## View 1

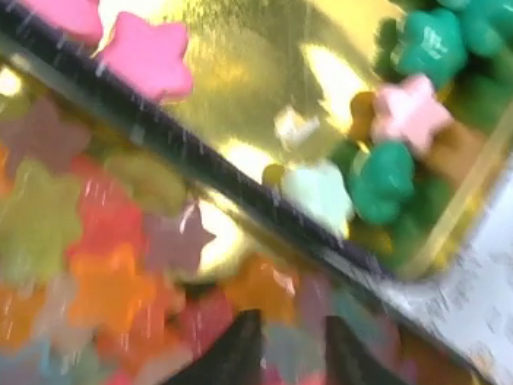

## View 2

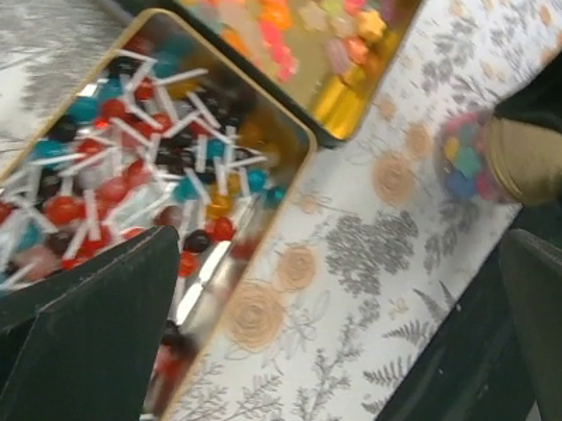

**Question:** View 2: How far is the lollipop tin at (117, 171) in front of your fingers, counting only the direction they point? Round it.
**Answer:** Around 10 cm to go.

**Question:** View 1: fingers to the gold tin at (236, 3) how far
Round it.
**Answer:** The gap is 9 cm.

